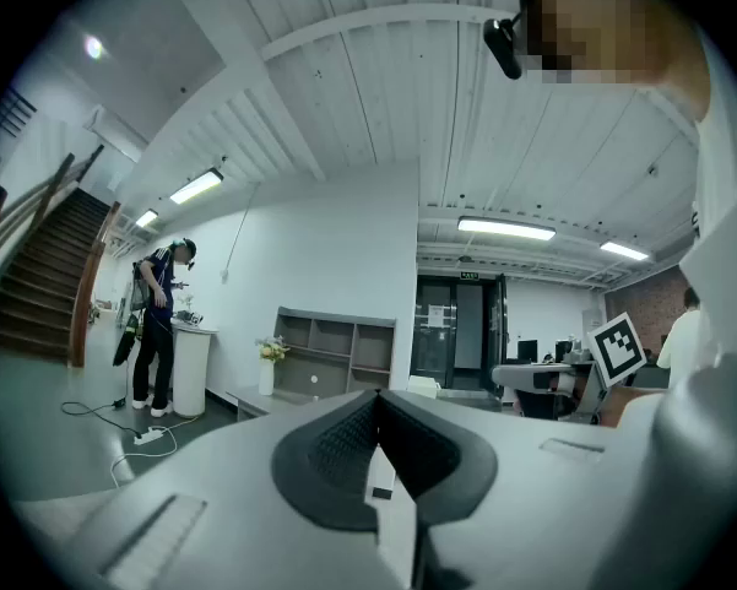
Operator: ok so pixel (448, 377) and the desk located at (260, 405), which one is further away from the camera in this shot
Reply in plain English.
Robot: It would be pixel (448, 377).
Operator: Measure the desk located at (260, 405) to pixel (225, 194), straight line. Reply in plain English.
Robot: That's roughly 2.91 m.
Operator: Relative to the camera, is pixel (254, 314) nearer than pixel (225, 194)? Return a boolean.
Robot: true
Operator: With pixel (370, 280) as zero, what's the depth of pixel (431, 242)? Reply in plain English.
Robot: by 1.50 m
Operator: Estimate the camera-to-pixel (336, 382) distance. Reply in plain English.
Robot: The camera is 1.18 m from pixel (336, 382).
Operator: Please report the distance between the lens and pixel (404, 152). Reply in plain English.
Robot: Close to 1.49 m.
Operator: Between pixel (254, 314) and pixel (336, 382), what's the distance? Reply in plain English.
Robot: Roughly 0.93 m in a straight line.
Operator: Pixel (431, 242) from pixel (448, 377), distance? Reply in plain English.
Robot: Close to 2.63 m.
